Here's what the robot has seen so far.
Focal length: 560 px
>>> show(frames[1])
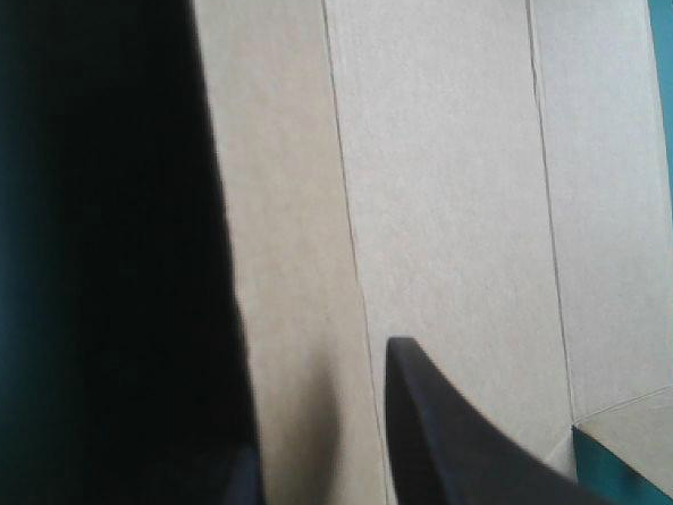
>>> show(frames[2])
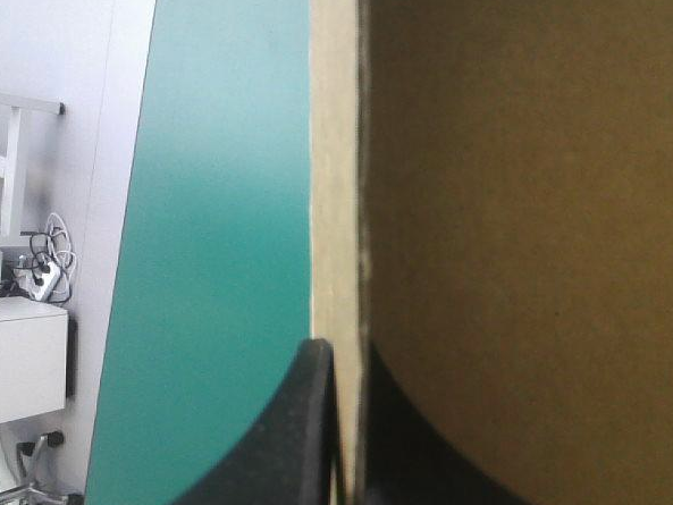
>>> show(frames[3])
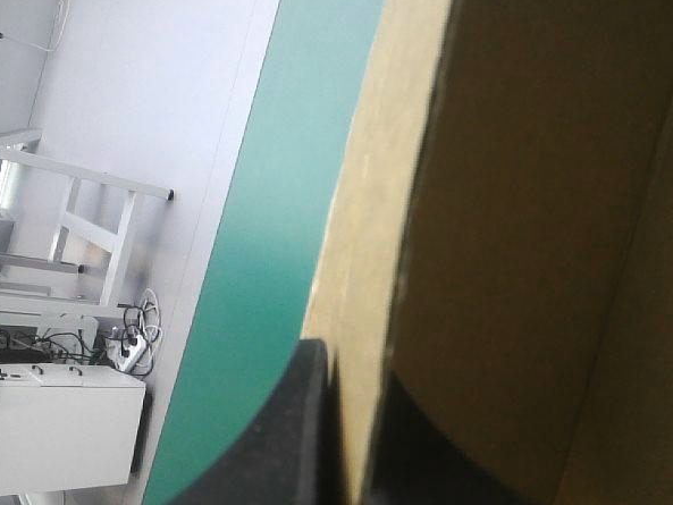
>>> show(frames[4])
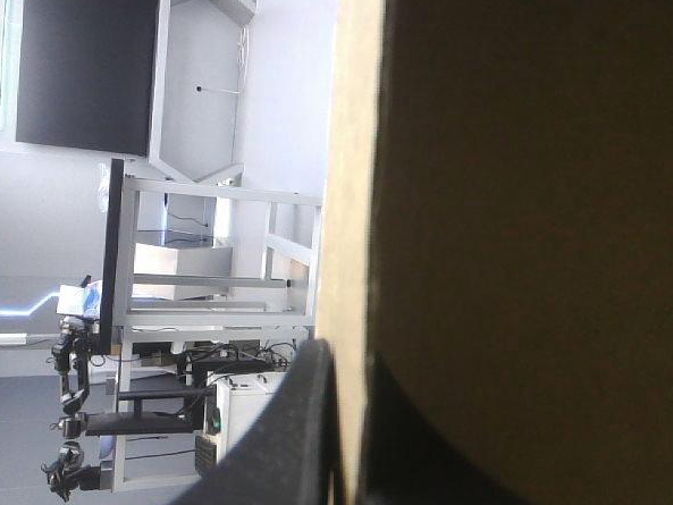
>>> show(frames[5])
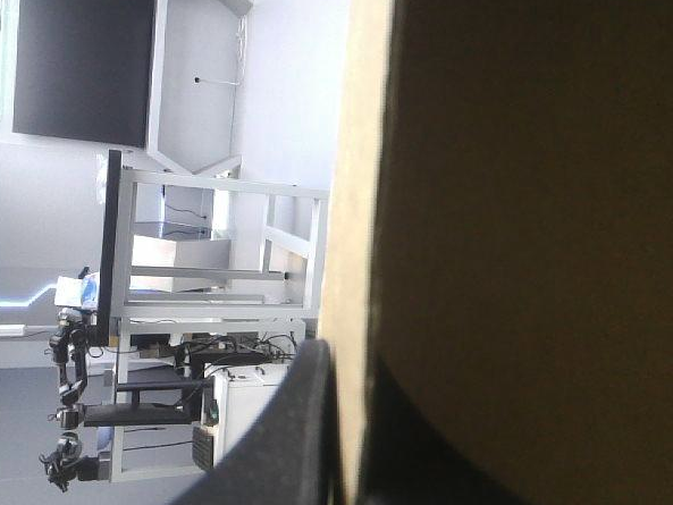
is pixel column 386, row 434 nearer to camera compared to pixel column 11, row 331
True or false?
true
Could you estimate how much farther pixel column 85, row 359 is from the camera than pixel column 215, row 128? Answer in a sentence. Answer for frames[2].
It's 78.7 in farther away.
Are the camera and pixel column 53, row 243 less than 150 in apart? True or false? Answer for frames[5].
false
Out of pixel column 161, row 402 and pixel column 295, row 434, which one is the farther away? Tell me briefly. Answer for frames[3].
Probably pixel column 161, row 402.
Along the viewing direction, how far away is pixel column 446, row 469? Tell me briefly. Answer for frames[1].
2.8 in from the camera.
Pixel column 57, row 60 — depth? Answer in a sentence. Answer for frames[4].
I'd estimate 195.9 in.
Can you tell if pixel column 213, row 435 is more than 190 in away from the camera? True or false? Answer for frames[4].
false
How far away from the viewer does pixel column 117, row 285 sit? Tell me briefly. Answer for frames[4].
Maybe 98.4 in.
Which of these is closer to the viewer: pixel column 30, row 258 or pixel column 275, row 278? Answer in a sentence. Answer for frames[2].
Pixel column 275, row 278 is nearer the lens.
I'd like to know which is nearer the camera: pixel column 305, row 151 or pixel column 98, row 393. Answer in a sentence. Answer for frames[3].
Pixel column 305, row 151 is closer.
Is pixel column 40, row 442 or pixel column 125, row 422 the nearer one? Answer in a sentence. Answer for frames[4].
Pretty sure it's pixel column 125, row 422.
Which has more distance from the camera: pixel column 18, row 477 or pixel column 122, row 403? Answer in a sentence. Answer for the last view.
Pixel column 18, row 477, it's more distant.
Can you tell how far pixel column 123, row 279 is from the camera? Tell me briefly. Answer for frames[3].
Depth: 113.2 in.
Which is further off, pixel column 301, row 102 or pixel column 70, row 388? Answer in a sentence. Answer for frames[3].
It would be pixel column 70, row 388.
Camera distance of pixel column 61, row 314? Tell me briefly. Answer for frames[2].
Looks like 99.0 in.
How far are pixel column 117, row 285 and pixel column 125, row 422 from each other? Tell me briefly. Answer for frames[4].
~23.0 in
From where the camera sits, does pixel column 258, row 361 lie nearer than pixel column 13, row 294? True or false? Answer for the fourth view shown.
true
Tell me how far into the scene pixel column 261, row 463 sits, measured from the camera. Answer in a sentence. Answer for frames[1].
It's 3.2 in away.
